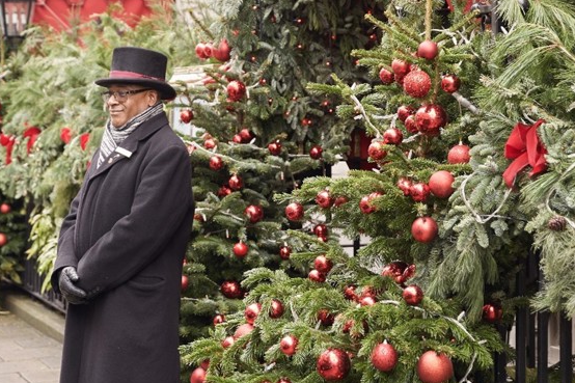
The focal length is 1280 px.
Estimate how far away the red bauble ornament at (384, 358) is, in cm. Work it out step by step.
Opposite edges: (384, 341), (384, 372)
True size ≈ 9.2 cm
Size in pixels = 372 - 341 = 31 px
Depth = focal length * true size / size in pixels = 1280 * 9.2 / 31 = 379.9 cm
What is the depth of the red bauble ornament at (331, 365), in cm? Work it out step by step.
Opposite edges: (316, 365), (350, 365)
True size ≈ 10.2 cm
Size in pixels = 350 - 316 = 34 px
Depth = focal length * true size / size in pixels = 1280 * 10.2 / 34 = 384.0 cm
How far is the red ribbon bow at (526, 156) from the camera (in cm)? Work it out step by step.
Opposite edges: (513, 127), (513, 186)
True size ≈ 17.0 cm
Size in pixels = 186 - 127 = 59 px
Depth = focal length * true size / size in pixels = 1280 * 17.0 / 59 = 368.8 cm
